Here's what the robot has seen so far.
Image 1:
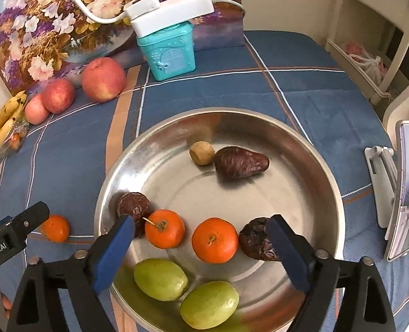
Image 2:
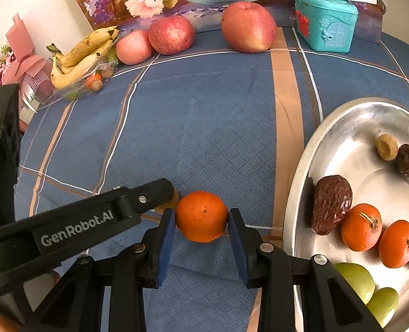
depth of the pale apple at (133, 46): 25 cm.
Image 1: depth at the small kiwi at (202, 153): 18 cm.
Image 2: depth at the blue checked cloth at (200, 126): 18 cm.
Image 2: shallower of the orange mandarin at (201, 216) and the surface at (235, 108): The orange mandarin at (201, 216).
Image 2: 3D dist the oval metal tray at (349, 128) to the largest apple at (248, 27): 16 cm.
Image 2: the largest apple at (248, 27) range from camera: 17 cm.
